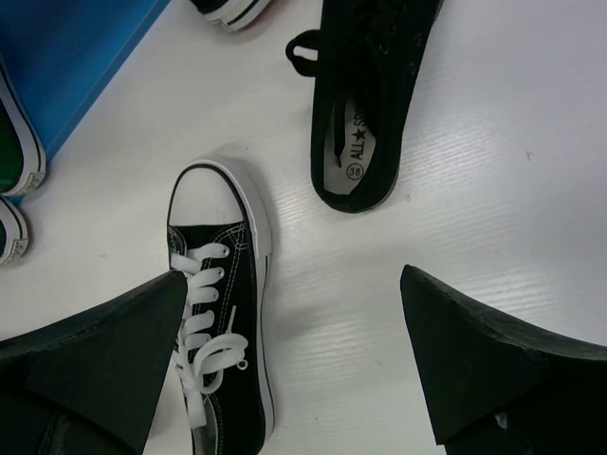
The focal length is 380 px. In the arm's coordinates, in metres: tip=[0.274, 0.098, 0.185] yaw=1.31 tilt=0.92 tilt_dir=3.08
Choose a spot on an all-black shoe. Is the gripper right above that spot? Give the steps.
All-black shoe: at (370, 95)
Where the gripper would land: (350, 257)
Offset right in the image: about 0.024 m
Offset up in the image: about 0.109 m
Image right, in the arm's axes = (cos(yaw), sin(yaw)) = (cos(1.31), sin(1.31)) = (0.258, 0.966)
Image up, in the arm's axes = (-sin(yaw), cos(yaw)) = (-0.966, 0.258)
Move = offset right * image right + offset up * image up = 0.024 * (0.258, 0.966) + 0.109 * (-0.966, 0.258) = (-0.099, 0.051) m
Target = tip + move = (0.274, 0.098) + (-0.099, 0.051) = (0.175, 0.149) m
Length of the move = sqrt((-0.099)^2 + 0.051^2) = 0.111 m
Lined up (within 0.02 m)? 0.111 >= 0.02, so no
